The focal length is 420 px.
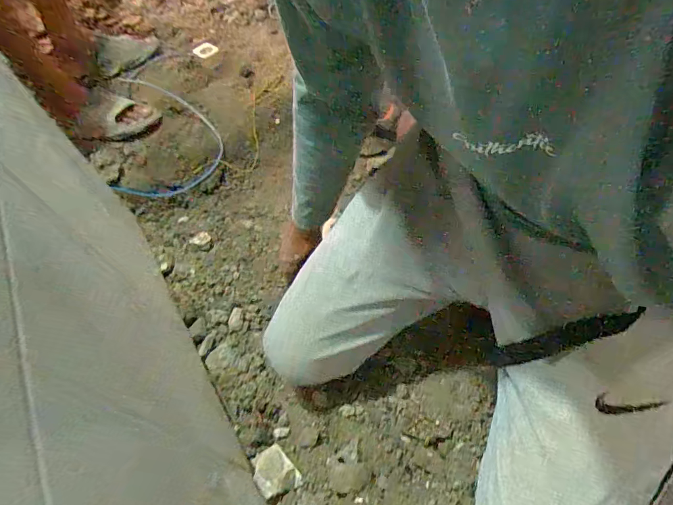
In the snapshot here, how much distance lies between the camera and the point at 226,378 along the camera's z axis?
0.679 metres

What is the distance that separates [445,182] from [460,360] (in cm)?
27.6

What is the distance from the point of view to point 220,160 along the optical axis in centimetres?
103.8

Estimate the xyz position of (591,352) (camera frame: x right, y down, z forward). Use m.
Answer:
(0.250, 0.098, 0.394)

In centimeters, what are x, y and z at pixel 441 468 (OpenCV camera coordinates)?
(14.2, 29.2, 55.0)

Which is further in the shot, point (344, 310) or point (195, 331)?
point (195, 331)

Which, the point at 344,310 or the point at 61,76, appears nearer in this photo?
the point at 344,310

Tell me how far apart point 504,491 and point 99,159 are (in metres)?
1.025

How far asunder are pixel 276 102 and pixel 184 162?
28.5cm

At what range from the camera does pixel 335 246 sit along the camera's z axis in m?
0.553

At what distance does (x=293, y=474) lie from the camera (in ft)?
1.892

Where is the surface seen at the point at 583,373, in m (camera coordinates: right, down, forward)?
(0.243, 0.119, 0.395)

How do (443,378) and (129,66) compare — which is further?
(129,66)

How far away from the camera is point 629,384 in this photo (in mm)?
368

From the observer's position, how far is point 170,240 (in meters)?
0.882

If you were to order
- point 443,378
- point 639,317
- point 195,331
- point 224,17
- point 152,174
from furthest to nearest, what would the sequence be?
point 224,17, point 152,174, point 195,331, point 443,378, point 639,317

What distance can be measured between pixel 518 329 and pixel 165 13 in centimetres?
179.1

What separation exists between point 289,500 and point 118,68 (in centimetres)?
124.4

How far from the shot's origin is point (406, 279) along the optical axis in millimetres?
525

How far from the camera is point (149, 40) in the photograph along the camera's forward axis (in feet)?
4.678

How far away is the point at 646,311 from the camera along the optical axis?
36.6 centimetres

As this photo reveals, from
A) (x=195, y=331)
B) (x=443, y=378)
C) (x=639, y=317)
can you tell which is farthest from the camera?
(x=195, y=331)

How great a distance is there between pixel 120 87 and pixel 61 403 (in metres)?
0.926
